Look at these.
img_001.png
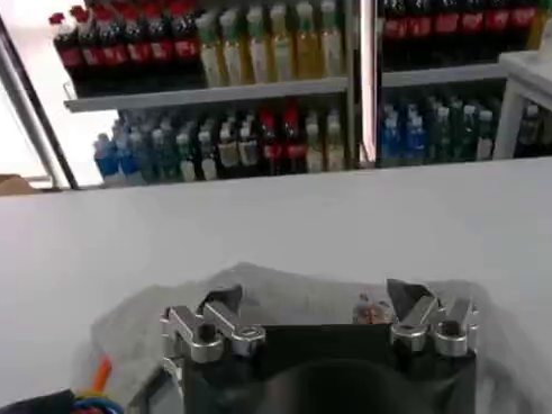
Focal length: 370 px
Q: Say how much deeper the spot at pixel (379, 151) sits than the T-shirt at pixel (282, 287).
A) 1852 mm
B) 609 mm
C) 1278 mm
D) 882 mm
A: D
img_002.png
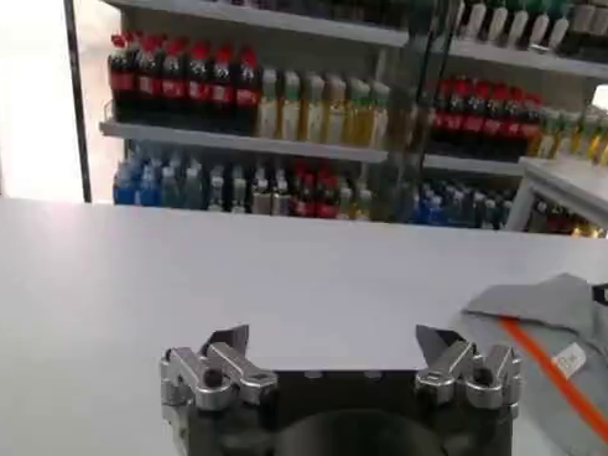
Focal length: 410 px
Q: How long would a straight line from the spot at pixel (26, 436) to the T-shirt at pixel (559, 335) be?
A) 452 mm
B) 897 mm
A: A
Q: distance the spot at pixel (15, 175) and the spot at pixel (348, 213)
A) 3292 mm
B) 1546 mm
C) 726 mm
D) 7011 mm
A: B
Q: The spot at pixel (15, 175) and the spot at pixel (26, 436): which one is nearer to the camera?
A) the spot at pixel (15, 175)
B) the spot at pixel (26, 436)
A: B
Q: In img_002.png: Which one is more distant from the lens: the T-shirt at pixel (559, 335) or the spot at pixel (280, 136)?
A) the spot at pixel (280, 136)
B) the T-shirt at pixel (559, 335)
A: A
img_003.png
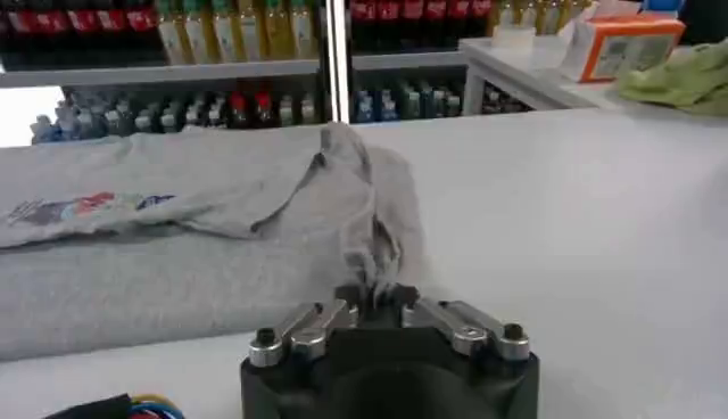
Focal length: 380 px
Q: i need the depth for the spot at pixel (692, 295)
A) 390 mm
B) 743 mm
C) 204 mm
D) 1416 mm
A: C
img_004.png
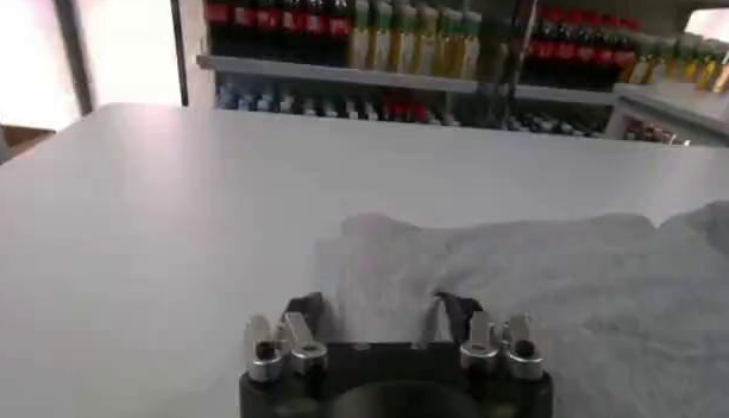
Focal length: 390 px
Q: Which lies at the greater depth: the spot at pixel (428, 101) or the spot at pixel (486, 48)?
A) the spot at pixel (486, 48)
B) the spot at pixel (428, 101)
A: B
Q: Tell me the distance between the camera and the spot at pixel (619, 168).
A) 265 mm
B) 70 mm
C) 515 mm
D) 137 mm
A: C
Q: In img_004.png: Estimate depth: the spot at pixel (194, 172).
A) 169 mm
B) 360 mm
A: B
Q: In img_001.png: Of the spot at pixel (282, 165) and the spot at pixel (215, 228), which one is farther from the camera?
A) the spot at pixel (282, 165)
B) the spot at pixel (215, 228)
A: A
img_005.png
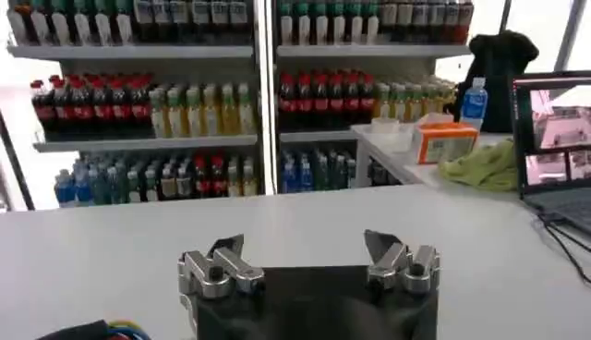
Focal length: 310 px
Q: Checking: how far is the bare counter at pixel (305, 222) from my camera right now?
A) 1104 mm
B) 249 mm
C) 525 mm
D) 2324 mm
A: C
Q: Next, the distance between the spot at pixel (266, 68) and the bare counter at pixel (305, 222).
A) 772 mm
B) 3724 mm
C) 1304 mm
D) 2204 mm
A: A
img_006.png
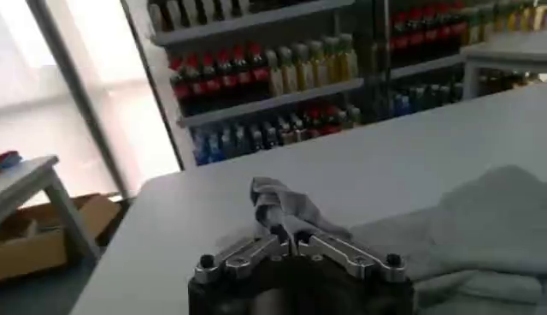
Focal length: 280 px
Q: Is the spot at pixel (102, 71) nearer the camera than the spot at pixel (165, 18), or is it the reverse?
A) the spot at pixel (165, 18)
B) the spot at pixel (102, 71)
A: A
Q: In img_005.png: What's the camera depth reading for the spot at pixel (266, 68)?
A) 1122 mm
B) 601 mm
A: A
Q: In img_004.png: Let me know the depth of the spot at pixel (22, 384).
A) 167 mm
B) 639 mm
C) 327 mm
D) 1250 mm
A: A
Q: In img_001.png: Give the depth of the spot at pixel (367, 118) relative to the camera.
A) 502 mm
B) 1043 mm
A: B
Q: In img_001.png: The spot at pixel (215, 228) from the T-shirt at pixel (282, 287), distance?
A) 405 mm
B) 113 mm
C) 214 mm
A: B
